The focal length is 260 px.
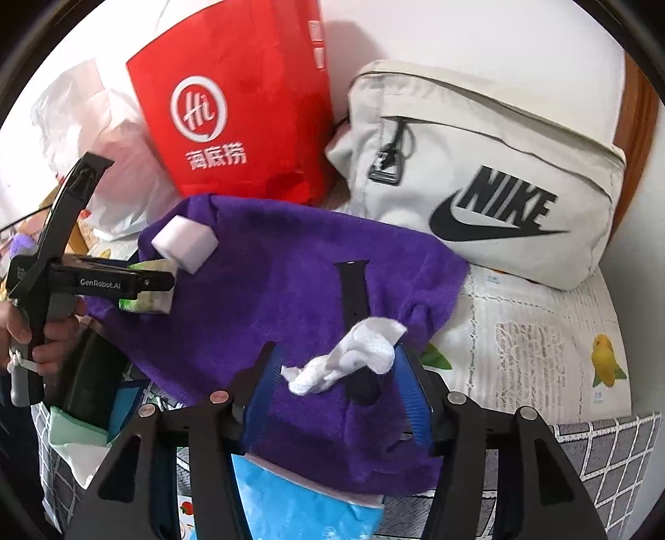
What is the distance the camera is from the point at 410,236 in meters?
0.22

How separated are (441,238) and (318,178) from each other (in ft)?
0.51

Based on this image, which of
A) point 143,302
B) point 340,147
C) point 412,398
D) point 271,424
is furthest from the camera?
point 340,147

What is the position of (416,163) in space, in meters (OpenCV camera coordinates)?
(0.067, -0.102, 0.195)

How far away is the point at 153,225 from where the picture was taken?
0.27 metres

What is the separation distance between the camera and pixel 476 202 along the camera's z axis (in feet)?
0.61

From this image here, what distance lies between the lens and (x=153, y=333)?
0.21 meters

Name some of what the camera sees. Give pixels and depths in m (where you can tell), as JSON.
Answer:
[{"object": "white wall", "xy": [477, 37]}, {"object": "fruit-print cloth", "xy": [540, 332], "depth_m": 0.180}, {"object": "grey checked cover", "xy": [602, 448]}]

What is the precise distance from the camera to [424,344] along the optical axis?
16.8cm

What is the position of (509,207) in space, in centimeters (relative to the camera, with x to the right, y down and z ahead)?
(14.6, -6.4, 17.5)

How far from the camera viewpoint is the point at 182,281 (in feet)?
0.81

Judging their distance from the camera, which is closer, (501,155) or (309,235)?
(501,155)

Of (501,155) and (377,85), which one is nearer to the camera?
(501,155)

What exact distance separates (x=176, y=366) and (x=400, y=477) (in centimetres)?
19.6

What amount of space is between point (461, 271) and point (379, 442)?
16.1cm

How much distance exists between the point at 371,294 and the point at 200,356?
0.521 feet

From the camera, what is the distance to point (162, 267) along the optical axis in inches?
8.58

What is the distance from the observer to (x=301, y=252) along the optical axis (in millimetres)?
258
